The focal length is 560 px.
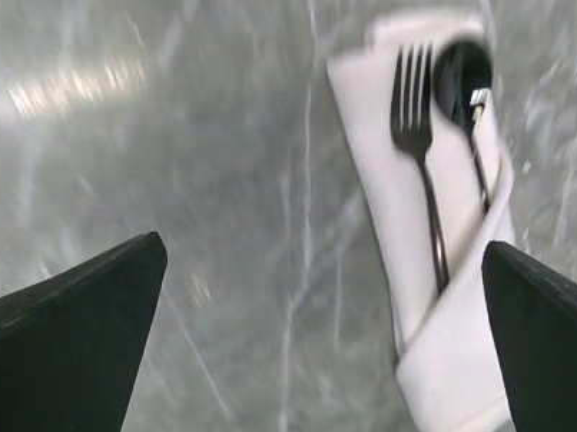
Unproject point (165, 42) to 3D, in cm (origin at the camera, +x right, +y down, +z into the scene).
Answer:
(-6.2, -8.8, 28.5)

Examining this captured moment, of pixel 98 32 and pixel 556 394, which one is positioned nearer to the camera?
pixel 556 394

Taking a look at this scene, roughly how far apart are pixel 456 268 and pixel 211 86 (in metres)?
0.173

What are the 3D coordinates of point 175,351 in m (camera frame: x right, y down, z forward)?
(-0.061, 0.073, 0.315)

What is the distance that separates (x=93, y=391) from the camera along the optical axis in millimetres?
117

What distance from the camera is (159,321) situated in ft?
1.018

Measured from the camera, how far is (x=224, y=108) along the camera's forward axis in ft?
0.978

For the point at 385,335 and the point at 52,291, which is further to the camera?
the point at 385,335

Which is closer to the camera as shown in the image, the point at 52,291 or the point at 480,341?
the point at 52,291

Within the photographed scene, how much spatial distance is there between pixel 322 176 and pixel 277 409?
139mm

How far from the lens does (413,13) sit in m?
0.312

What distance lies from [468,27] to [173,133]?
0.172m

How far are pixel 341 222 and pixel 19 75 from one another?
180 mm

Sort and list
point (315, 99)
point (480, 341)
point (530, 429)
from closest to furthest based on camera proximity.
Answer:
point (530, 429)
point (315, 99)
point (480, 341)

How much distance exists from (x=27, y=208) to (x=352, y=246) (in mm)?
172

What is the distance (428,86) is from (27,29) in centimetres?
20.4

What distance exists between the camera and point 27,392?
9.4 centimetres

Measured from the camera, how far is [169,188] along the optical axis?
0.980 ft

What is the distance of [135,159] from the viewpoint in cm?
29.2

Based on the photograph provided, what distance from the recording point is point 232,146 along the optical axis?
0.303 meters

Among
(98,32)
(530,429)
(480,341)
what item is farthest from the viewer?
(480,341)

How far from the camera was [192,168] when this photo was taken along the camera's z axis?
30.0 centimetres

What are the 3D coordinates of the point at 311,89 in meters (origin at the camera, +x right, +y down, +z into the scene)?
(0.013, -0.070, 0.307)
